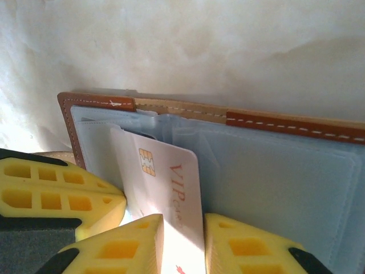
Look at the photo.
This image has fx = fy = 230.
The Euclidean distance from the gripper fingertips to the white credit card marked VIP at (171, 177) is 2.3 cm.
